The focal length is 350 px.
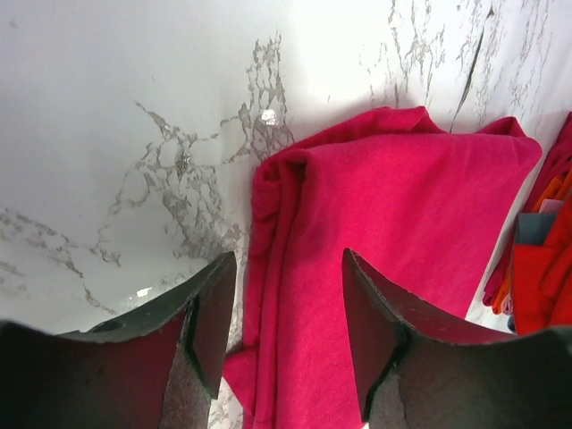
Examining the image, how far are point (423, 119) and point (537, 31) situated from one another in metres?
0.154

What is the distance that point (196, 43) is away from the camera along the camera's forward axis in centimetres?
11.0

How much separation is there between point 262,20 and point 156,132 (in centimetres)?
5.4

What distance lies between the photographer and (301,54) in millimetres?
136

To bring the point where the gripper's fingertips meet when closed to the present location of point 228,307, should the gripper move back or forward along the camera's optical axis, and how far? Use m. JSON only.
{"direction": "back", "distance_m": 0.023}

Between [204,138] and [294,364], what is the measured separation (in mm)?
113

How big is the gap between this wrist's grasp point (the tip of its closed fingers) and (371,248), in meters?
0.060

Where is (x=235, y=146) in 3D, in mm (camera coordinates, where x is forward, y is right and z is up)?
(134, -21, 27)

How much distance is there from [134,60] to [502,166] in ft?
0.733

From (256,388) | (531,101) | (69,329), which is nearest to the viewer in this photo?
(69,329)

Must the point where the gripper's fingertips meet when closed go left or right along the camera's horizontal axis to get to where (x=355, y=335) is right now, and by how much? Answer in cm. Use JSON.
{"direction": "right", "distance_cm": 2.3}

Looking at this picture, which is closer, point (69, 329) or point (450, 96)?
point (69, 329)

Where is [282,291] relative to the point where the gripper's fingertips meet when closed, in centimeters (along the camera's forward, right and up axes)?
(0.7, -0.2, -1.5)

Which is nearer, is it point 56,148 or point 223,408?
point 56,148

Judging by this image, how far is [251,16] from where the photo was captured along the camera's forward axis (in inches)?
4.64

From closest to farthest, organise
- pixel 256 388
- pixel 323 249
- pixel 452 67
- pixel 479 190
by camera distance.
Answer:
1. pixel 323 249
2. pixel 256 388
3. pixel 452 67
4. pixel 479 190

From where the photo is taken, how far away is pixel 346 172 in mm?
146

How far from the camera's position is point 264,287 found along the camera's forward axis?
6.39 inches

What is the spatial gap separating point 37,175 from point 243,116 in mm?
68

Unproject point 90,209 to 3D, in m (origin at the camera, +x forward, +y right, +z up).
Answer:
(0.110, -0.064, 0.002)

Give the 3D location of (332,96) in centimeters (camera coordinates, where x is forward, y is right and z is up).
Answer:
(15.4, 1.8, 5.3)

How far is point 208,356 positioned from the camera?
0.323 feet

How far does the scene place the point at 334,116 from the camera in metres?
0.160

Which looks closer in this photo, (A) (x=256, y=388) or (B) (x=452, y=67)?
(A) (x=256, y=388)

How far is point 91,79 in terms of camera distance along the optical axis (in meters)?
0.097

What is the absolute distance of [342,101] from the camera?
0.160m

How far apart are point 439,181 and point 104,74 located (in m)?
0.170
